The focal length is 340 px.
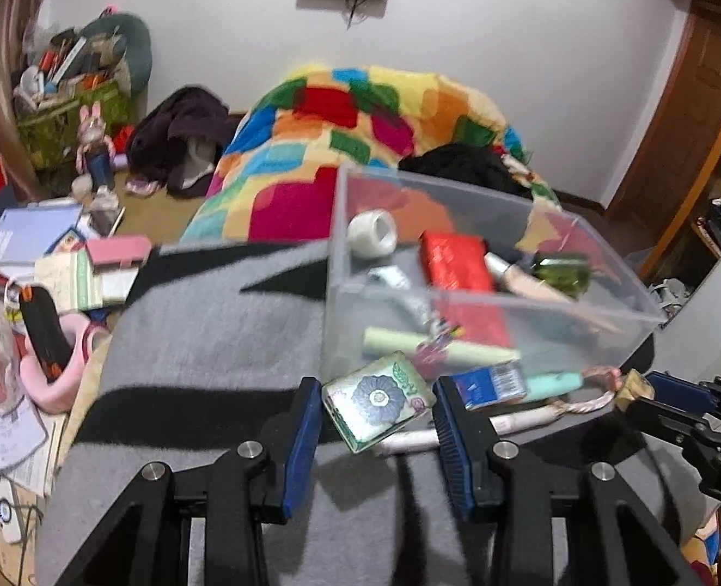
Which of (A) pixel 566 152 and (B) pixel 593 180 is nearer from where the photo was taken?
(A) pixel 566 152

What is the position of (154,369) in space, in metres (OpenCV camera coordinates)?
(-0.125, 0.045, 0.170)

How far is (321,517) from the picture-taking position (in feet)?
0.428

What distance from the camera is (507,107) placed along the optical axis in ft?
5.167

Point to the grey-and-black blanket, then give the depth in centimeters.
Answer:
[205, 354], 18.7 centimeters

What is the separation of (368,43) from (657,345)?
1.663m

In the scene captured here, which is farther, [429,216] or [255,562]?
[429,216]

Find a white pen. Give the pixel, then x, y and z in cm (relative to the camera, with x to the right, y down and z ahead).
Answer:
(521,419), at (9.5, 7.5, 17.3)

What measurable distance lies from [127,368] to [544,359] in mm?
271

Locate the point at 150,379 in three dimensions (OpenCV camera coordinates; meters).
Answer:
(-0.124, 0.049, 0.163)

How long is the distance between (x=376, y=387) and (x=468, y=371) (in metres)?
0.108

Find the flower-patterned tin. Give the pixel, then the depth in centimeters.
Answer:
(378, 400), 10.6 centimeters

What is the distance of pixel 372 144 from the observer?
726mm

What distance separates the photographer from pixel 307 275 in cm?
25.5

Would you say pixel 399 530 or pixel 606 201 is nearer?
pixel 399 530

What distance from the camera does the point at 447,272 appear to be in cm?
26.2

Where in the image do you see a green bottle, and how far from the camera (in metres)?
(564, 275), 0.270 metres

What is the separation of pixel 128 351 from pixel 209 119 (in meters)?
0.781

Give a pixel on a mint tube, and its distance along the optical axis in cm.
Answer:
[554,385], 18.9 cm

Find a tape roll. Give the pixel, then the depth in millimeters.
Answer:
(372, 232), 263 millimeters

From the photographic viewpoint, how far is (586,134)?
5.451ft

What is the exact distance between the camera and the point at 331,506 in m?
0.135

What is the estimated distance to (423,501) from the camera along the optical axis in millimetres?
142
